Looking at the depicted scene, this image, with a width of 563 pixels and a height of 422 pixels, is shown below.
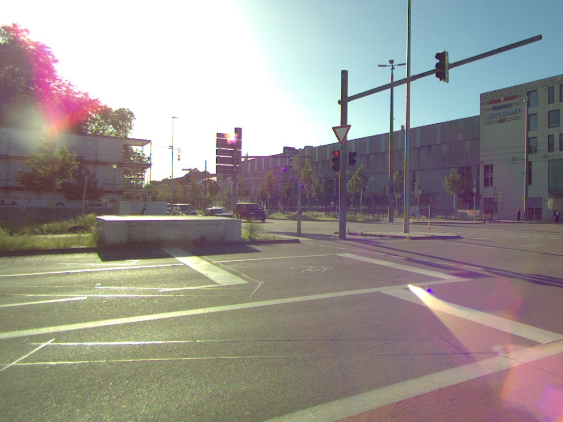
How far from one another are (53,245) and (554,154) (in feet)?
221

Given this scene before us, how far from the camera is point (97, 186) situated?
43233mm

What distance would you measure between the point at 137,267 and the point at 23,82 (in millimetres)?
49832

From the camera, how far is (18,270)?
8.53m

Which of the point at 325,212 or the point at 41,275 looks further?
the point at 325,212

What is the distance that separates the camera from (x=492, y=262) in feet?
31.9

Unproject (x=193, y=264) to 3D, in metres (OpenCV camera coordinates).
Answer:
(-1.82, 1.08, 9.26)

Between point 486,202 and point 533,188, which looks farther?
point 486,202

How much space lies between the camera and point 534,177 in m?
62.5

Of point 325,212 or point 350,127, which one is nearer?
point 350,127

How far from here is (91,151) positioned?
4635 cm

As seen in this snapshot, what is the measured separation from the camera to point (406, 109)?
63.0ft

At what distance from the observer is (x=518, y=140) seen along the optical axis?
6456cm

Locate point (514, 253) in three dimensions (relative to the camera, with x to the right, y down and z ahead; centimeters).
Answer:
(654, 116, 1151)

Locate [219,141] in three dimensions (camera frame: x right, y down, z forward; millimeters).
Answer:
(-4700, -5132, 33184)

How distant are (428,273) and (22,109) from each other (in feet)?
198

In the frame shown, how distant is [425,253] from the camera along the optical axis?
36.8 feet

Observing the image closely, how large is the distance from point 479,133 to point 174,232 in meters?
69.9

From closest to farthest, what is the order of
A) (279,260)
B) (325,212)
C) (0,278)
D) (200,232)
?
(0,278) < (279,260) < (200,232) < (325,212)

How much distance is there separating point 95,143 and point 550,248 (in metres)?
44.4

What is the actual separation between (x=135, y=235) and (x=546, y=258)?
1113 cm

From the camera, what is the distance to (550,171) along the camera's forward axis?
198 feet

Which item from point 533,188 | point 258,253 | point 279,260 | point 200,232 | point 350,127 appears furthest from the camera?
point 533,188
